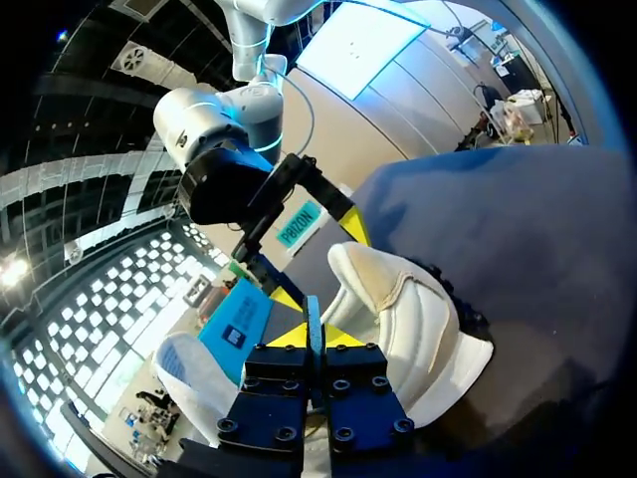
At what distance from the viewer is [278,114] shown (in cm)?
29.7

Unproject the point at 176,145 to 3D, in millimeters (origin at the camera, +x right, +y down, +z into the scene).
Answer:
(-174, -121, 197)

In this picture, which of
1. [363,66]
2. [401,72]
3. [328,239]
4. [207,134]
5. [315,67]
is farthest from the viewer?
[401,72]

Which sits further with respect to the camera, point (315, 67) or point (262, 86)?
point (315, 67)

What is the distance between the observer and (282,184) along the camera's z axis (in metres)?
0.189

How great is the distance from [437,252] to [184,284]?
7717 millimetres

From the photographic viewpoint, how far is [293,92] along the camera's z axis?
1675 mm

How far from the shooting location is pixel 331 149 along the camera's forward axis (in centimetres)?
190.1

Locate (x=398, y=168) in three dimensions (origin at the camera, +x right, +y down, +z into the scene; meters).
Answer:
(0.251, -0.231, 0.584)

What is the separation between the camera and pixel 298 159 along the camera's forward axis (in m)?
0.180

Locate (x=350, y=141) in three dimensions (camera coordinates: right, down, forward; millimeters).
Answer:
(325, -979, 1836)

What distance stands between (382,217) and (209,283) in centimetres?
366.1

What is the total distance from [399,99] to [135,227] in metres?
8.530

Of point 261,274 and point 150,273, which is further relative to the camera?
point 150,273

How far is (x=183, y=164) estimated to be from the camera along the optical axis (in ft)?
0.666

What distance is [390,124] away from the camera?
5.635 ft

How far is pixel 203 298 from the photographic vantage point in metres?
3.189

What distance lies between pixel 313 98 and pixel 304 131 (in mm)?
368

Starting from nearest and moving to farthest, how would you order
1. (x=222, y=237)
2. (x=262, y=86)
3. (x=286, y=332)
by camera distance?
(x=262, y=86) → (x=286, y=332) → (x=222, y=237)

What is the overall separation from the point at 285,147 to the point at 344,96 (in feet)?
2.623

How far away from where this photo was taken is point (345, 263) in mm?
101

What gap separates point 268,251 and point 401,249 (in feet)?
7.751

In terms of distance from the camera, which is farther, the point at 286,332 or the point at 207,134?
the point at 286,332
